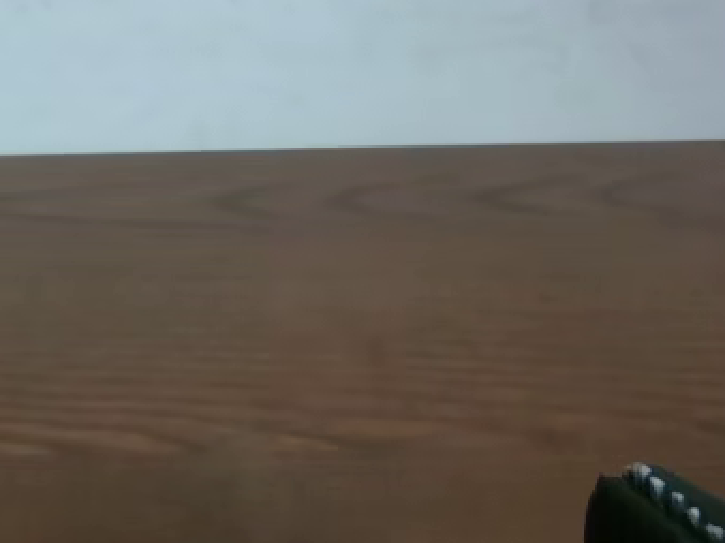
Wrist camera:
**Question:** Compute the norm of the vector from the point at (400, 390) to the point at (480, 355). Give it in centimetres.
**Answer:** Approx. 5.2 centimetres

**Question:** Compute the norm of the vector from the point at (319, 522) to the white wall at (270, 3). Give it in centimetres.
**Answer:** Approx. 41.0 centimetres

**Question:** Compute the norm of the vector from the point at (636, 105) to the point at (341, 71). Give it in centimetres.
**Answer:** Approx. 25.9 centimetres

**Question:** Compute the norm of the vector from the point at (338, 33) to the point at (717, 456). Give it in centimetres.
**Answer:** Approx. 40.0 centimetres

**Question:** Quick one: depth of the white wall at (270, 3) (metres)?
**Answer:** Approx. 0.543 metres

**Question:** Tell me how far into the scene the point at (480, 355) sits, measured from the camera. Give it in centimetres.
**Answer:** Approx. 38.3 centimetres

